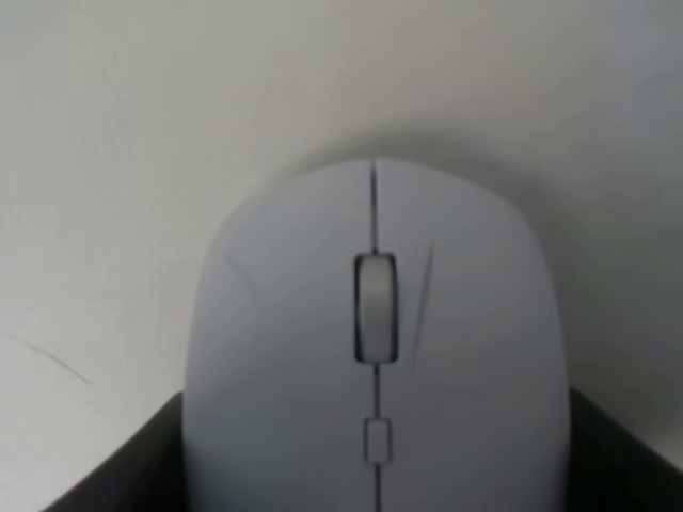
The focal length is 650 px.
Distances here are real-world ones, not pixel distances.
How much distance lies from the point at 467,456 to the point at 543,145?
5.4 cm

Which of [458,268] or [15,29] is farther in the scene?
[15,29]

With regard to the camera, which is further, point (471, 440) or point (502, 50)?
point (502, 50)

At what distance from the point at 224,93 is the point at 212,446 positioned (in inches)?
2.35

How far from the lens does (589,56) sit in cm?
10.8

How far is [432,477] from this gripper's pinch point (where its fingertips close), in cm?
3.9

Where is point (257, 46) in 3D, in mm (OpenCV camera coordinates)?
(-15, -36, 111)

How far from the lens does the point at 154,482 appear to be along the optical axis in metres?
0.087

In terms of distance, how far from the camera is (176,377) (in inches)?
4.81

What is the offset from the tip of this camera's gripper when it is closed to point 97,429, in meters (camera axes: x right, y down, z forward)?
(-0.051, 0.002, 0.001)

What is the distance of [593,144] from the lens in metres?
0.110

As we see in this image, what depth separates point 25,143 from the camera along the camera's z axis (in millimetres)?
116

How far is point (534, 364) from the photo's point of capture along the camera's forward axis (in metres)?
0.091

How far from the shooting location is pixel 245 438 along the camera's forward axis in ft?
0.285

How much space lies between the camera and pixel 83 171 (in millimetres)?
116

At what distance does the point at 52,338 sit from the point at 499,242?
84mm

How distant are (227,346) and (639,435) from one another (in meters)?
0.079

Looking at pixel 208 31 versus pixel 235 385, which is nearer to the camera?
pixel 235 385

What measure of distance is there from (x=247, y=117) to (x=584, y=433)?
0.074 meters

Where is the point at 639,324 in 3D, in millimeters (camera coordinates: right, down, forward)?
(52, 11, 115)

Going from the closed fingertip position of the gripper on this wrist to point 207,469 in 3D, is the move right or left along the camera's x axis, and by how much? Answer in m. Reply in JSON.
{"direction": "left", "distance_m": 0.023}

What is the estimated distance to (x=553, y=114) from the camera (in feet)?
0.361

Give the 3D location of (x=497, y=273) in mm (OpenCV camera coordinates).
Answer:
(22, 2, 94)

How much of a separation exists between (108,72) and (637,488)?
0.339 ft
